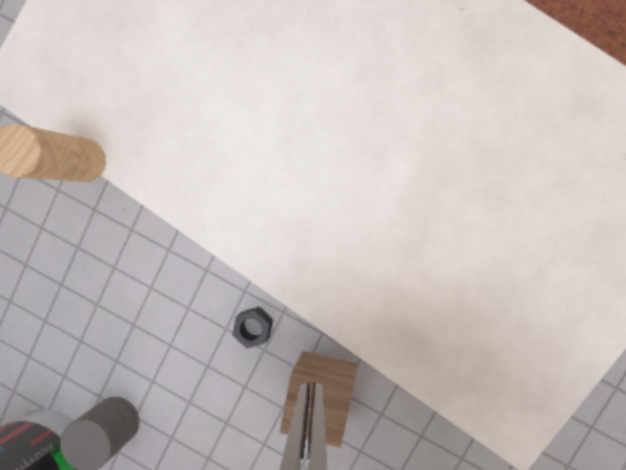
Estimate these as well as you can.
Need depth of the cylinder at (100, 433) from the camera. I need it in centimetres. 23.6
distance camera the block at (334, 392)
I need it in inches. 8.3
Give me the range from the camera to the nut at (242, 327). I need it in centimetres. 24.3
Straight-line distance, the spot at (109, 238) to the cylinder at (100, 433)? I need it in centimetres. 10.7
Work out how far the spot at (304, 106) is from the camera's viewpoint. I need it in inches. 9.1
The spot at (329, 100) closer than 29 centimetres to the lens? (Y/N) Y
